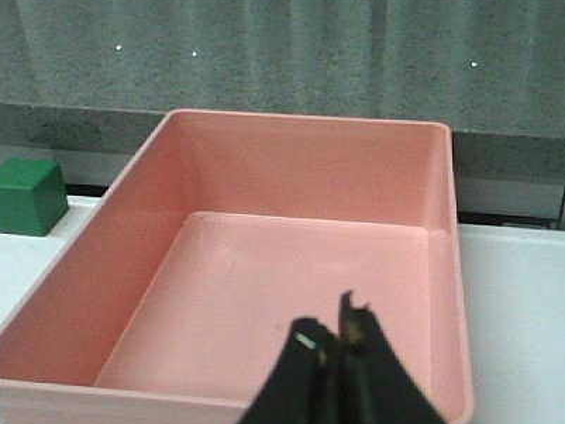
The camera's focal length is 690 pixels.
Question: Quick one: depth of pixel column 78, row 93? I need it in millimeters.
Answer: 651 mm

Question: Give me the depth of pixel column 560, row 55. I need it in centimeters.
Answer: 72.1 cm

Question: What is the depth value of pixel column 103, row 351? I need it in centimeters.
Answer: 47.8 cm

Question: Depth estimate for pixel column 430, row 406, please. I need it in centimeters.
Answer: 8.5 cm

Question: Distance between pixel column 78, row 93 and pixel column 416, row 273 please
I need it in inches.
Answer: 13.8 in

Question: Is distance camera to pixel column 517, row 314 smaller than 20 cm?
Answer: no

